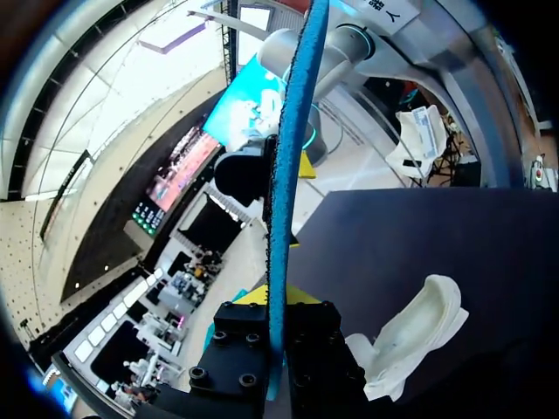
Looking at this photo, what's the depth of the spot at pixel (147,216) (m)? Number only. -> 5.80
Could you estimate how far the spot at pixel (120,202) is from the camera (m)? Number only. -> 4.67
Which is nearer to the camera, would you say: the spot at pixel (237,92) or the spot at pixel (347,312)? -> spot at pixel (347,312)
